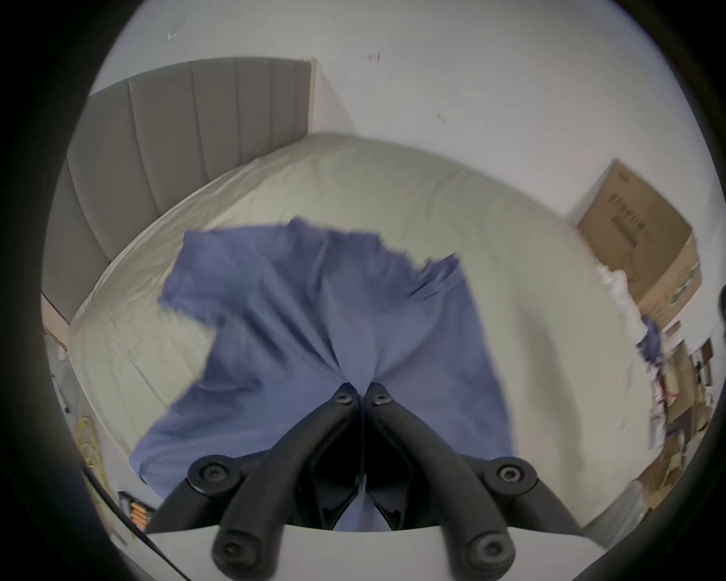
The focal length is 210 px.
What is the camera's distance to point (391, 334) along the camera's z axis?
8.55 inches

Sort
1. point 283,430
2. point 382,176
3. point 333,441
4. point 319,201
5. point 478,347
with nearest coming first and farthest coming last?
point 333,441
point 283,430
point 478,347
point 319,201
point 382,176

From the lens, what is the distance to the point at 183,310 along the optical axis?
20.4cm

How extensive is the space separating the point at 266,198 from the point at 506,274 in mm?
481

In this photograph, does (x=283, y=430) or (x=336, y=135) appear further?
(x=336, y=135)

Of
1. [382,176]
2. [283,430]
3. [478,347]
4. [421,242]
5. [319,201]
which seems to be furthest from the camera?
[382,176]

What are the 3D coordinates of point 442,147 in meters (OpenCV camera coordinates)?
(0.347, -0.635, 0.768)

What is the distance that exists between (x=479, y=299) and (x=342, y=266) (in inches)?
8.00

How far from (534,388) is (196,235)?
548mm

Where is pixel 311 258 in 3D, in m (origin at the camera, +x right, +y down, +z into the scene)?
(-0.067, -0.042, 0.268)

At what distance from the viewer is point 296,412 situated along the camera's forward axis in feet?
0.535

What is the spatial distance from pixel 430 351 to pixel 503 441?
13.9 cm

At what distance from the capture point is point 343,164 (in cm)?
52.5

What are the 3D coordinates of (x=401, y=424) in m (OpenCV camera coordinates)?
(0.014, 0.050, 0.069)

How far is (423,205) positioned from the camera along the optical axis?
1.409 ft

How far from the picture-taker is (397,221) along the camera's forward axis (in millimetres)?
373

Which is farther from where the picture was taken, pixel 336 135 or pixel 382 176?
pixel 336 135

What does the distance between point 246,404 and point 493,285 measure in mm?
369

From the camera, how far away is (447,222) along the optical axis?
0.403 metres

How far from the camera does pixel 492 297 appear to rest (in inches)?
11.52

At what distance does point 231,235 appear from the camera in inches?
10.77

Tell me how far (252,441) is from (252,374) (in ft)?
0.207

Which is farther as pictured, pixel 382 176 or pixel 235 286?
pixel 382 176
